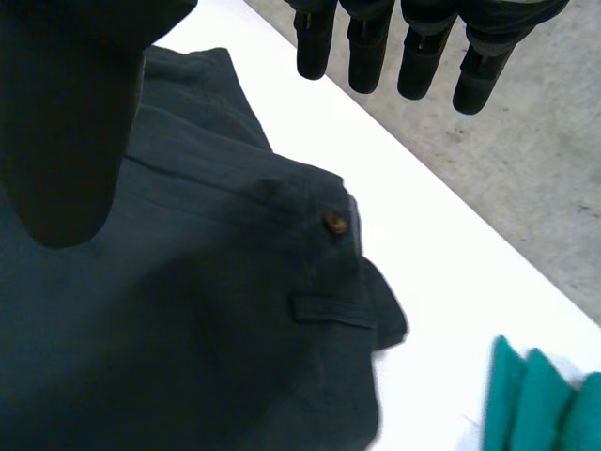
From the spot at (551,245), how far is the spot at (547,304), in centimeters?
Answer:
10.2 cm.
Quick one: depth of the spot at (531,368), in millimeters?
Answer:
334 mm.
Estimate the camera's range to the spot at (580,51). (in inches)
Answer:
18.3 in.
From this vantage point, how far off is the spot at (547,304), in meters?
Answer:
0.487 m.
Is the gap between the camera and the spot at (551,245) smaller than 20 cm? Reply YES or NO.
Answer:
NO.
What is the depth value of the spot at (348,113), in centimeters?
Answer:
59.2 cm.
